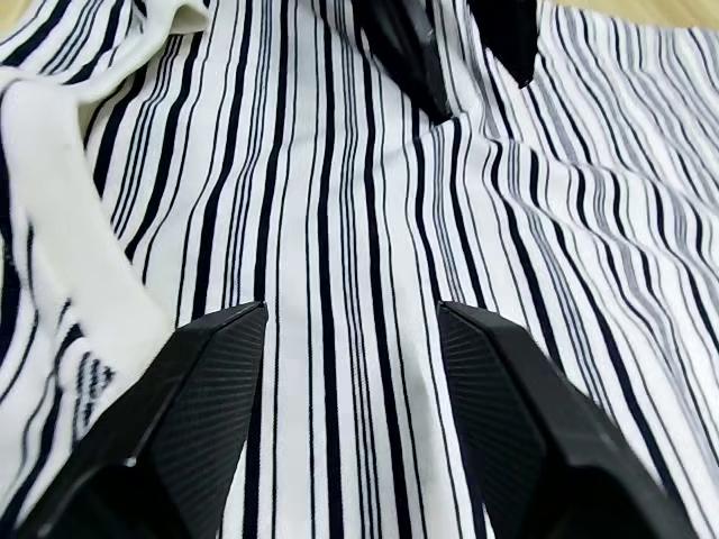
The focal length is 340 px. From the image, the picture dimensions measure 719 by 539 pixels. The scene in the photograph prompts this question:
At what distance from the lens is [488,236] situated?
14.9cm

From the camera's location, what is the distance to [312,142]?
160mm

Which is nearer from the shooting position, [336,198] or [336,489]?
[336,489]

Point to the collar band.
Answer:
(79, 281)

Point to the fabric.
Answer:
(336, 226)

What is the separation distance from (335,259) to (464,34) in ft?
0.55

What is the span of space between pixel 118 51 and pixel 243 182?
94 millimetres

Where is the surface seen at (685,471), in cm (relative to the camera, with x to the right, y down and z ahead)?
(11.0, 6.1, 11.2)

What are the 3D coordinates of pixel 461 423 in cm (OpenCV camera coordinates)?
(2.8, 3.7, 9.4)

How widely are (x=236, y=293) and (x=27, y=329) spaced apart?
0.06m

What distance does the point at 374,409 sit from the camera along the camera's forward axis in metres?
0.11

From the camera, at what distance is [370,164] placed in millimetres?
158

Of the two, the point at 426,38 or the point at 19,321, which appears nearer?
the point at 19,321

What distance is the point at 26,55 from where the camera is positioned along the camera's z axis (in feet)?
0.49

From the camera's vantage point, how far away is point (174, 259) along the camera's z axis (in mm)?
126

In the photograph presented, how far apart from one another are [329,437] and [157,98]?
0.536 feet

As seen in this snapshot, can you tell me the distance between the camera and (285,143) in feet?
0.52

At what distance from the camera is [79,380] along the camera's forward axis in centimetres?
9.1
